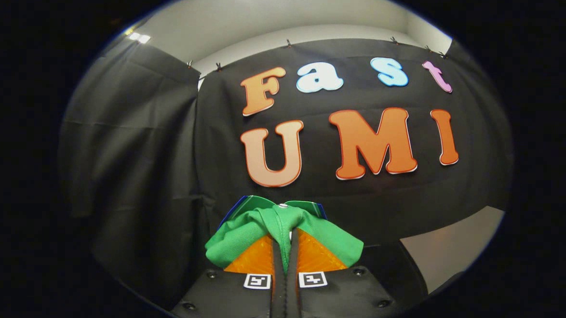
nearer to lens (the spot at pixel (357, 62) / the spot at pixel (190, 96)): spot at pixel (357, 62)
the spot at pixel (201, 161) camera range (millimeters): 812
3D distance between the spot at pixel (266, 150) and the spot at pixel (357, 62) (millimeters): 782
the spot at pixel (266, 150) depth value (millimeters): 766
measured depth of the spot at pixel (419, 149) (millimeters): 504
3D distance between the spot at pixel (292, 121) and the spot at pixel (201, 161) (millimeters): 558
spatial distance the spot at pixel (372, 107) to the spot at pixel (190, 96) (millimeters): 1106
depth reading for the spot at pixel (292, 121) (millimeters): 734
